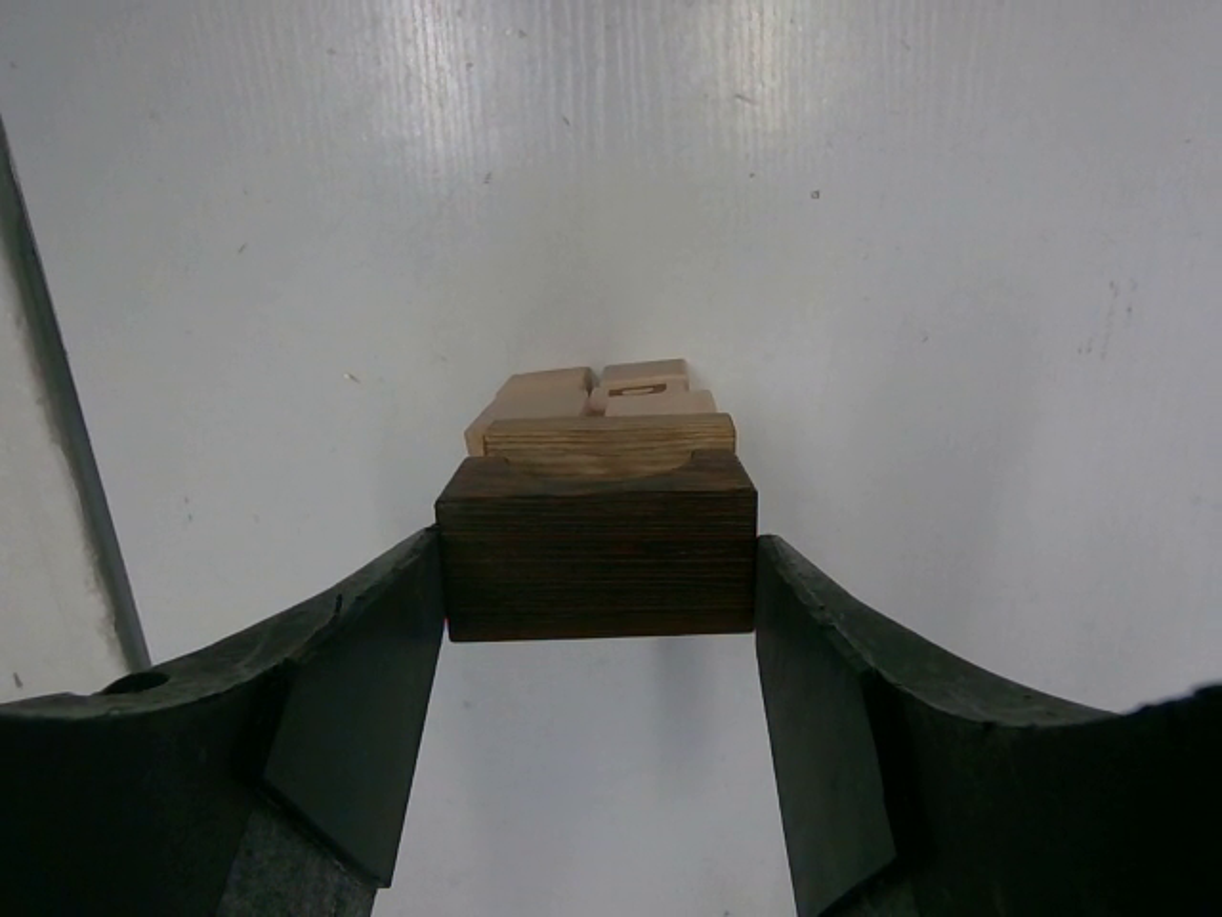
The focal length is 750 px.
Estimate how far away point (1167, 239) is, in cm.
25.4
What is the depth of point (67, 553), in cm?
30.1
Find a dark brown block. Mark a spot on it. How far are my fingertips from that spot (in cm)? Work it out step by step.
Where the fingertips would meet: pixel (598, 547), depth ≈ 14.9 cm
Dark brown block: pixel (548, 558), depth ≈ 14.0 cm
Forward = object depth − fingertip depth = 14.0 − 14.9 = -0.9 cm
Right of the fingertips ≈ -0.9 cm
Down from the fingertips ≈ 0.1 cm
Straight-line distance = √(forward² + right² + down²) = √((-0.9)² + (-0.9)² + 0.1²) = 1.3 cm
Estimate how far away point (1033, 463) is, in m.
0.280
